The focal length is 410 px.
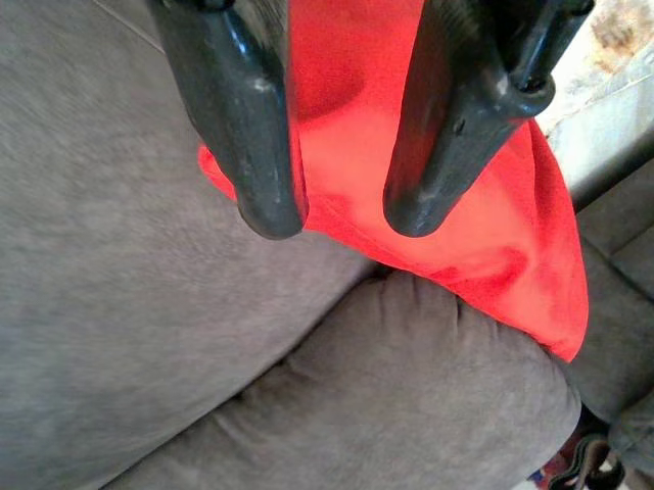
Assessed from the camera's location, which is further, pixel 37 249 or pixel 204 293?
pixel 204 293

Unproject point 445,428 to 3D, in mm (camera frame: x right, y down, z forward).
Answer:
(88, 142, 313)

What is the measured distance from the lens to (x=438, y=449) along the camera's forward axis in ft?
1.047

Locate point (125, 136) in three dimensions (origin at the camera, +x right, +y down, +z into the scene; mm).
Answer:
(-106, -56, 209)

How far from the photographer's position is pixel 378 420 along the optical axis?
317 millimetres

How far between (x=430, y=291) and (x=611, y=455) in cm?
86.7

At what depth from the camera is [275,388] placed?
0.357 m

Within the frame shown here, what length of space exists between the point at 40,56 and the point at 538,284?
0.319 metres

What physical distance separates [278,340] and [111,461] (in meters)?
0.217

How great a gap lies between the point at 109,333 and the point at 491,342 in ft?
0.891

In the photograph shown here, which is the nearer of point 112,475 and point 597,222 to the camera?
point 112,475

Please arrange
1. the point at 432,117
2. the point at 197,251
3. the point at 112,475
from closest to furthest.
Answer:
the point at 432,117 → the point at 197,251 → the point at 112,475

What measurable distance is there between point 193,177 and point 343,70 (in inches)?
4.04

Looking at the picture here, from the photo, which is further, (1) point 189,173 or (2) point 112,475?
(2) point 112,475

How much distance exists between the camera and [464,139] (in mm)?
65

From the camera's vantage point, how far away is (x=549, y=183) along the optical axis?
298 mm

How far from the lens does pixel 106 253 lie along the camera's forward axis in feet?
0.753

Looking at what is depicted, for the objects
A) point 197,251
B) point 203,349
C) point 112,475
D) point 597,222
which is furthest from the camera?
point 597,222

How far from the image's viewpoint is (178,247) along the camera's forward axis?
0.247 m

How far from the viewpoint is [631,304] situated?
82.5cm

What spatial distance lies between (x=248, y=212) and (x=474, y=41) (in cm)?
5.2

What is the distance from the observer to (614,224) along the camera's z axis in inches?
35.48

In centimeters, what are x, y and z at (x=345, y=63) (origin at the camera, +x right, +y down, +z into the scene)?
(0.8, -9.5, 21.4)
